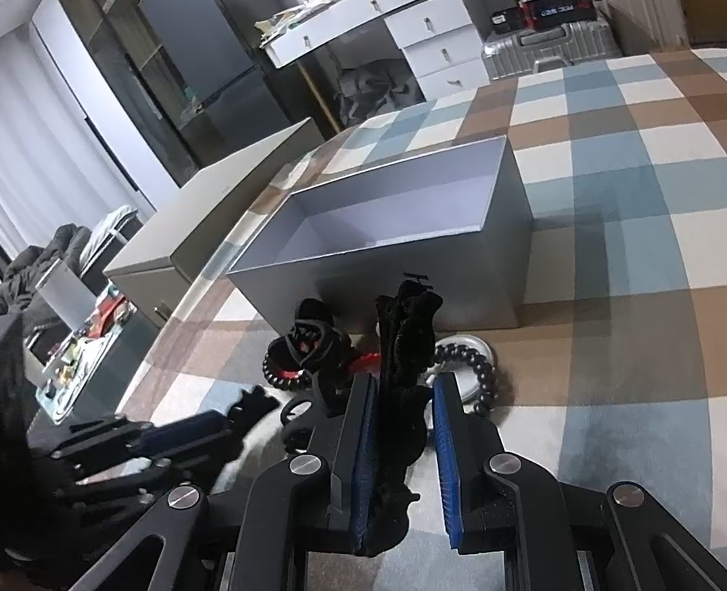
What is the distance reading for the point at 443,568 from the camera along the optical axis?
0.131m

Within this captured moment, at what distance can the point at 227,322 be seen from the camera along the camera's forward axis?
36.1cm

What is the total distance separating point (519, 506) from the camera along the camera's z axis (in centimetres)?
6.1

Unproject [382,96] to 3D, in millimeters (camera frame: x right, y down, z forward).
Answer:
(76, -995, 1854)

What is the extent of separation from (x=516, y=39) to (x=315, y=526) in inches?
56.41

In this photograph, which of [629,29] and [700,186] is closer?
[700,186]

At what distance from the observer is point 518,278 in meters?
0.204

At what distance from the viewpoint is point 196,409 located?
28.9 centimetres

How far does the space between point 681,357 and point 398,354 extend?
5.11 inches

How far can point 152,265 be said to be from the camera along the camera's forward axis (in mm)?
540

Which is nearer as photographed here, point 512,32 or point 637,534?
point 637,534

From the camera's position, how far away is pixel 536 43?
1047 mm

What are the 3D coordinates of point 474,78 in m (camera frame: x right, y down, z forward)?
(0.446, -0.903, 1.463)

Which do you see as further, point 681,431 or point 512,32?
point 512,32

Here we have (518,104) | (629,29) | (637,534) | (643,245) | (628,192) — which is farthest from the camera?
(629,29)

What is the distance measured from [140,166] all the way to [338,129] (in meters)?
1.719

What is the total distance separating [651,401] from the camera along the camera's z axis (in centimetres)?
13.2

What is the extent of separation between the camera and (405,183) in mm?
273

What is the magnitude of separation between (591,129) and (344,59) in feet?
6.956

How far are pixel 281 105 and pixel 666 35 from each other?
1770 millimetres

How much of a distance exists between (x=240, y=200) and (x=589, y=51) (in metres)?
1.185

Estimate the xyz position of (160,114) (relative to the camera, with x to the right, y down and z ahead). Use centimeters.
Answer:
(-138.4, -116.8, 225.4)

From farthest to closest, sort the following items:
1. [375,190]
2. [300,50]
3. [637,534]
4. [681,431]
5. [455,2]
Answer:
[300,50] → [455,2] → [375,190] → [681,431] → [637,534]
